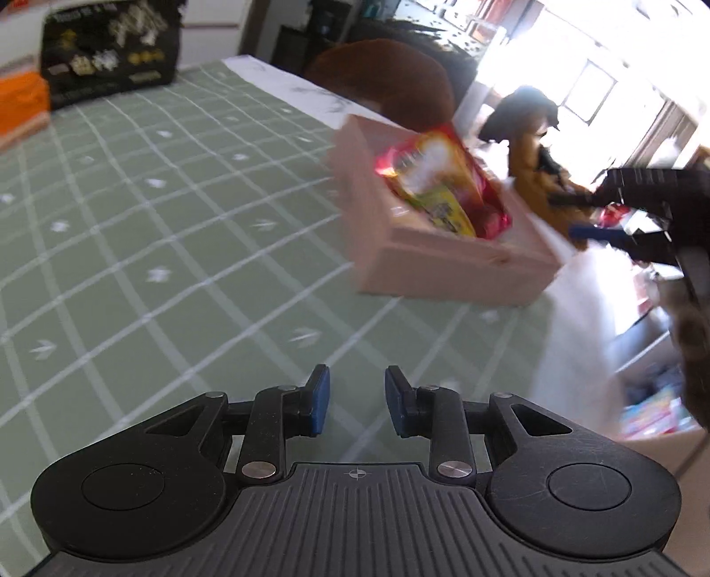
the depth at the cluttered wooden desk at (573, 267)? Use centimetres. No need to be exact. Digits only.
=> not in frame
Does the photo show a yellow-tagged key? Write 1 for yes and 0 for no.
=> 0
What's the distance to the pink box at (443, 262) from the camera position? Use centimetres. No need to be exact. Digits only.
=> 24
